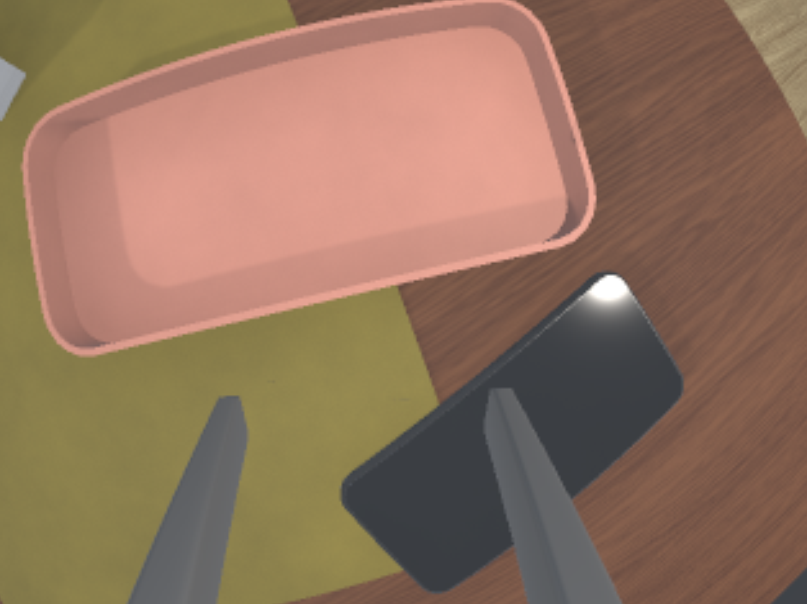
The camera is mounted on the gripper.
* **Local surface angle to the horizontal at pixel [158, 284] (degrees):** 0
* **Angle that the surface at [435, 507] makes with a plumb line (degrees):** 90
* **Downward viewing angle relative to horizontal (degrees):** 85
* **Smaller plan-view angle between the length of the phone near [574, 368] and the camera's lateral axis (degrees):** 39
